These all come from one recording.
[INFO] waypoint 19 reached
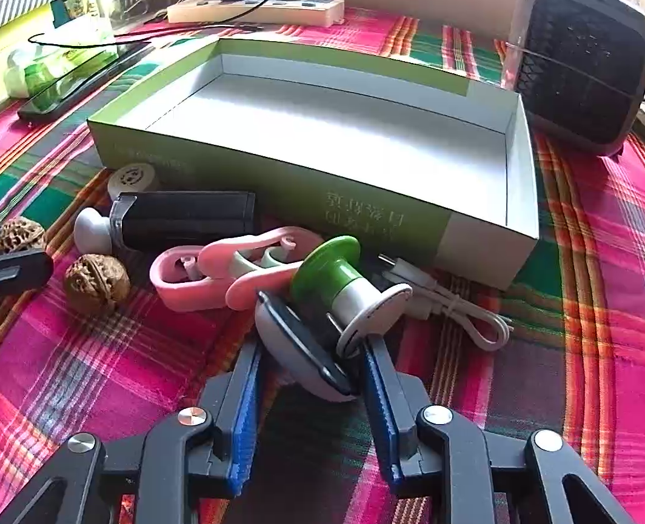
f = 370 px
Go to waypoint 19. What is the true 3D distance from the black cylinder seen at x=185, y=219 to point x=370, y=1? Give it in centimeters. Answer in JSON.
{"value_cm": 53.3}
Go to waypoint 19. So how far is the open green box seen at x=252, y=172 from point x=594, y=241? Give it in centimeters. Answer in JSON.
{"value_cm": 19.4}
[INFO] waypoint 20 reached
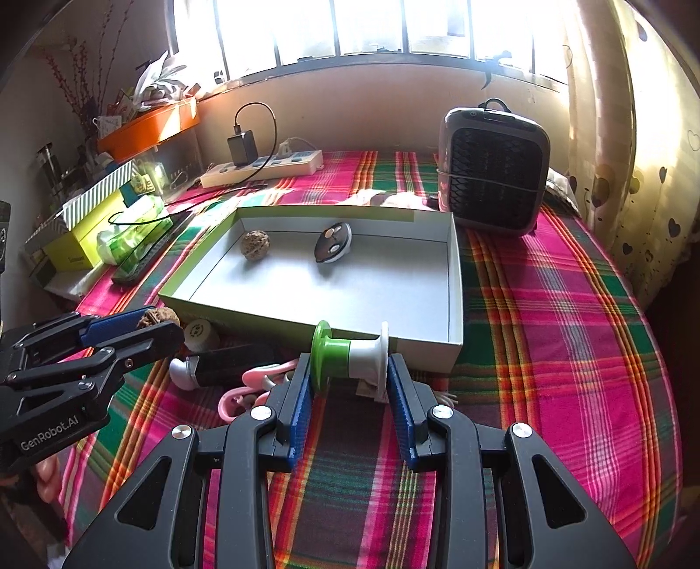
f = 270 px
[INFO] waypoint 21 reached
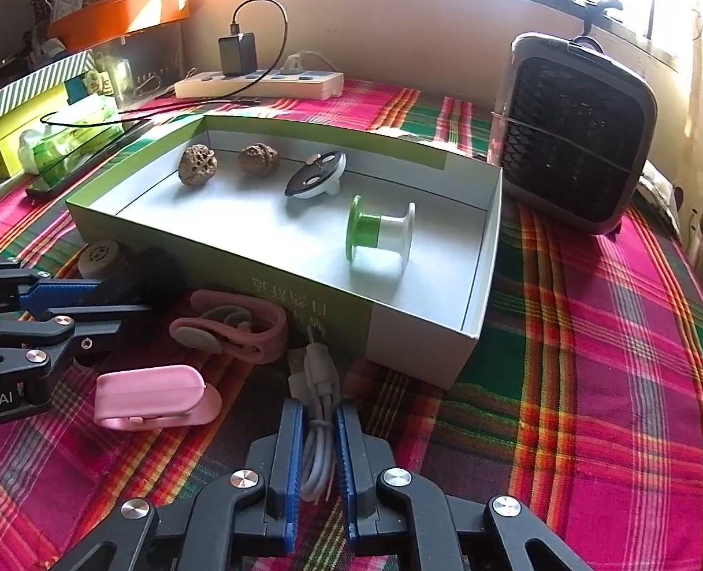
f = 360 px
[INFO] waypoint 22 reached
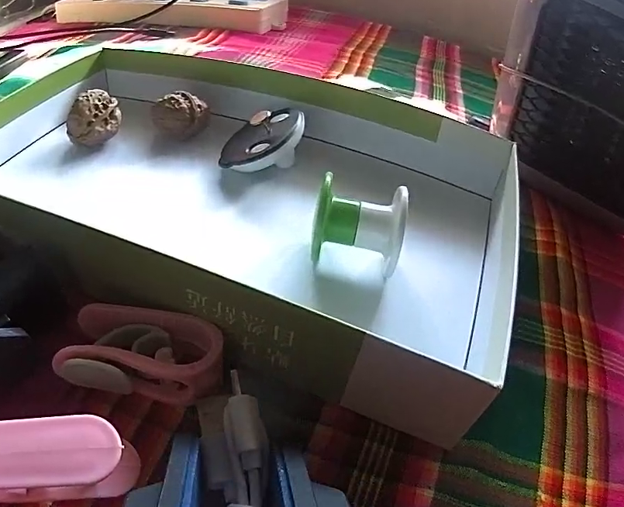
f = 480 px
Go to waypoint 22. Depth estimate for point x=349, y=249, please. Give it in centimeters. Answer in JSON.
{"value_cm": 18.9}
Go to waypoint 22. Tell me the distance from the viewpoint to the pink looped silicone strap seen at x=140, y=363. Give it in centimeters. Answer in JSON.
{"value_cm": 11.9}
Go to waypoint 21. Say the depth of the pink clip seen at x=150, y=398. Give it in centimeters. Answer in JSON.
{"value_cm": 10.2}
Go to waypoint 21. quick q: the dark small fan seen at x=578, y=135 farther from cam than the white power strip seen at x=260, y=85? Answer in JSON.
{"value": false}
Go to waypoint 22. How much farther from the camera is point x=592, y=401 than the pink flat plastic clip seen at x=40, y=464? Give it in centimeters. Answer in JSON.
{"value_cm": 6.3}
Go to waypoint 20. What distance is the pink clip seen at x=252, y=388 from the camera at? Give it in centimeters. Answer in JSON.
{"value_cm": 14.3}
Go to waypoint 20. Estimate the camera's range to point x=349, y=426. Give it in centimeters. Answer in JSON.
{"value_cm": 14.7}
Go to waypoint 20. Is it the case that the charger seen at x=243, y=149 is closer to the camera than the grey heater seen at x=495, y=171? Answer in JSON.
{"value": false}
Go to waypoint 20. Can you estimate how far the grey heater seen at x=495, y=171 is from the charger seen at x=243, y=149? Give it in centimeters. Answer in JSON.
{"value_cm": 43.2}
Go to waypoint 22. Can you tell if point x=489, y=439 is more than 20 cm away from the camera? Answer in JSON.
{"value": false}
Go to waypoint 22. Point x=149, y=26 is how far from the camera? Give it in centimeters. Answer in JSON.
{"value_cm": 41.6}
